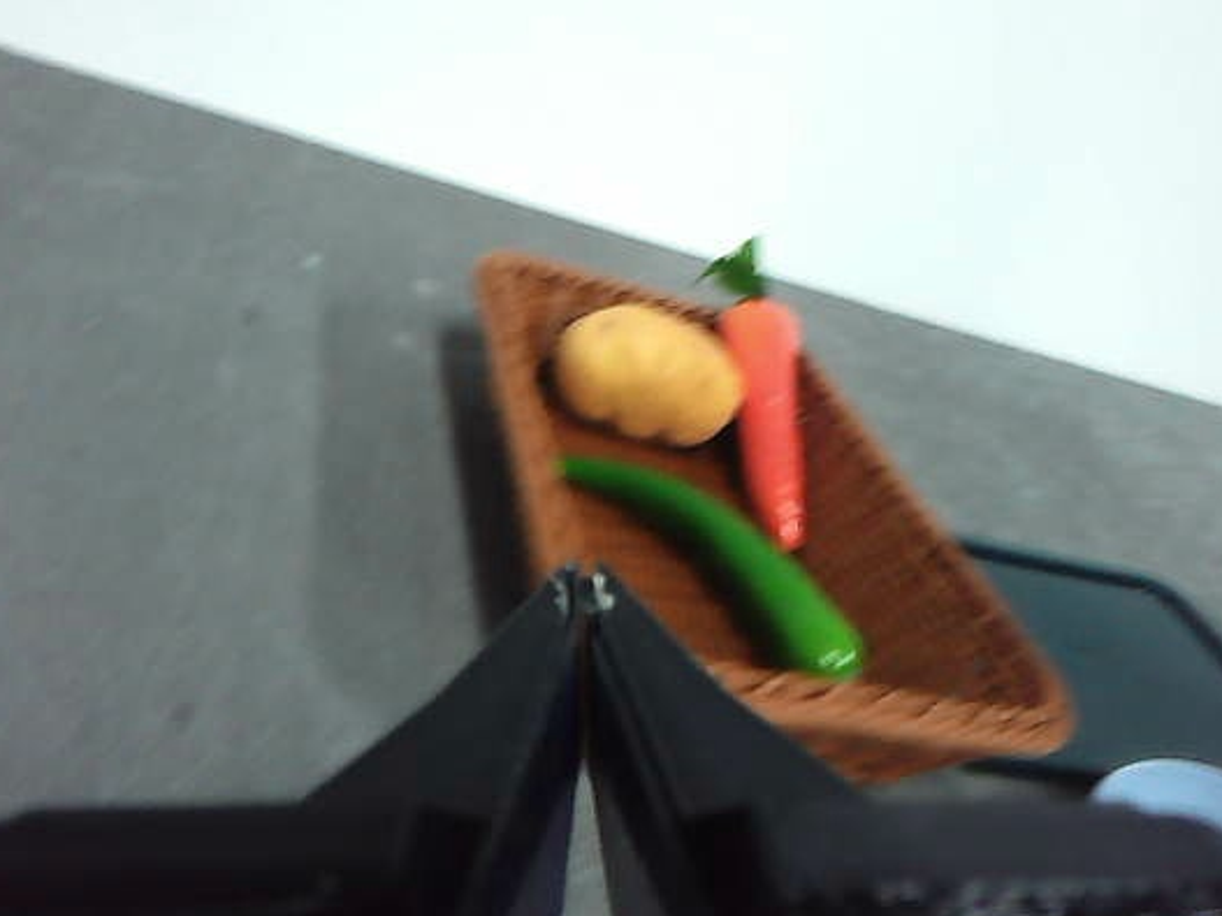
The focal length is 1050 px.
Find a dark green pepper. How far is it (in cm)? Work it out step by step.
Pixel: (717, 553)
Endpoints: (612, 459), (859, 674)
Span in the image = √((859 − 612)² + (674 − 459)²) = 327 px
Physical span ≈ 13.7 cm
Depth = focal length × physical span / span in the image = 1050 × 13.7 / 327 = 44.0 cm
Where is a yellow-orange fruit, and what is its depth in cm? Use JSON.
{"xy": [648, 372], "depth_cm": 49.0}
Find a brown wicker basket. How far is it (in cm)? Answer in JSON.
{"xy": [937, 631], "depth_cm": 41.6}
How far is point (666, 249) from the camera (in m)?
0.844
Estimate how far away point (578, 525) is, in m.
0.444
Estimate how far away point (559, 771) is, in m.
0.109
